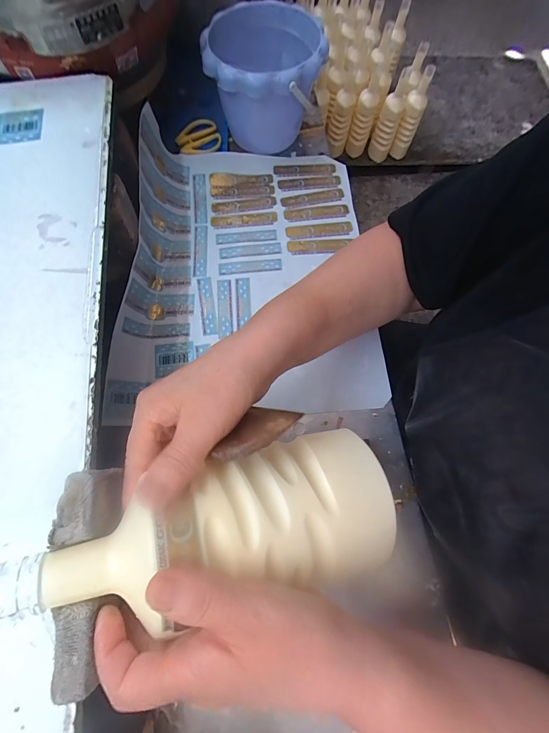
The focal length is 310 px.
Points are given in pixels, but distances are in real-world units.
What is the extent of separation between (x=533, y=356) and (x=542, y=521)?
102 millimetres

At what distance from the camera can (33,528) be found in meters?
0.203

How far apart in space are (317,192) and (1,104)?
0.366m

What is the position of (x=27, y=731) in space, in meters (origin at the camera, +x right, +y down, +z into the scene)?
(-0.146, 0.215, 0.170)

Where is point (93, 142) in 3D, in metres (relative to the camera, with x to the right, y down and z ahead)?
(-0.174, -0.212, 0.304)

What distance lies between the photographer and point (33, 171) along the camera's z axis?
297mm

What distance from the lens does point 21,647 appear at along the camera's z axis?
0.604 ft

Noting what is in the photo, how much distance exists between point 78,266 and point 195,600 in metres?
0.266

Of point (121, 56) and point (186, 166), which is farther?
point (186, 166)

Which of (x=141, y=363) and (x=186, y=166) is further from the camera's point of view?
(x=186, y=166)

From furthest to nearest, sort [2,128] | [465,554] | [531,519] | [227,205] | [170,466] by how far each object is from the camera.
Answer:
[227,205], [2,128], [465,554], [531,519], [170,466]

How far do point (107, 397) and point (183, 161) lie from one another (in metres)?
0.354

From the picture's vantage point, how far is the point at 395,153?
52.08 inches

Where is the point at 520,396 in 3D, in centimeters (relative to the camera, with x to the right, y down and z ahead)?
(15.6, 2.0, 20.3)

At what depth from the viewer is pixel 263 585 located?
0.167 metres

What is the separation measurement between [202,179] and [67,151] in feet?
0.638

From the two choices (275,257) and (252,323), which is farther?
(275,257)

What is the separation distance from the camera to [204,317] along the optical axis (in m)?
0.394

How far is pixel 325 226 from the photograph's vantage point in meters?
0.448

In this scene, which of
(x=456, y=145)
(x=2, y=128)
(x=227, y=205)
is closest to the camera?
(x=2, y=128)

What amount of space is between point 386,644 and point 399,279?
26.1 centimetres

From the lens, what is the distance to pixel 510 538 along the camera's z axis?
8.28 inches

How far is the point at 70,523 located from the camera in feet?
0.586
